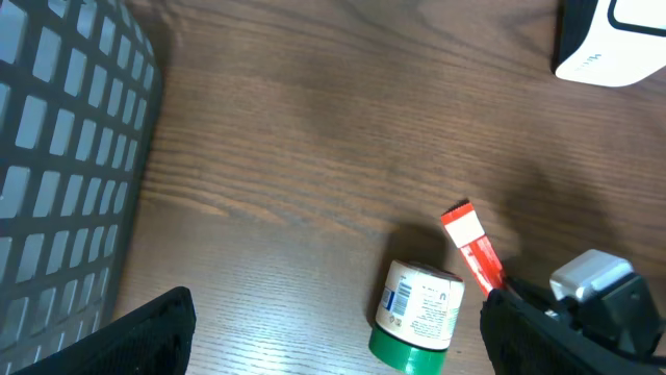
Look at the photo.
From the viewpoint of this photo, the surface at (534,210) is 35 cm away.
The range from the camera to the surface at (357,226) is 34 cm.
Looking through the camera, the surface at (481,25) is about 36 cm away.
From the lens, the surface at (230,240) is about 33 cm away.
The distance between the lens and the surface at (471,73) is 36 cm.
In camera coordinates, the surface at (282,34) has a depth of 35 cm.
